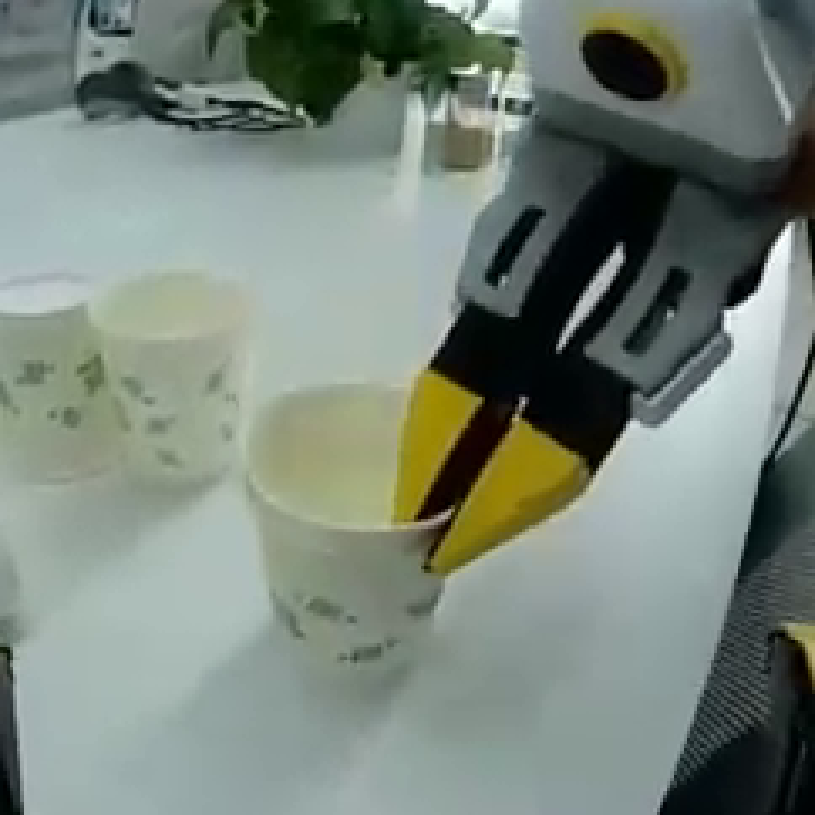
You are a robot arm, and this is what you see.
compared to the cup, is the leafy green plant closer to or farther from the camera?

farther

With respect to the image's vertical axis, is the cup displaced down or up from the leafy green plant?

down

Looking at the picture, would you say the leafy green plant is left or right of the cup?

right

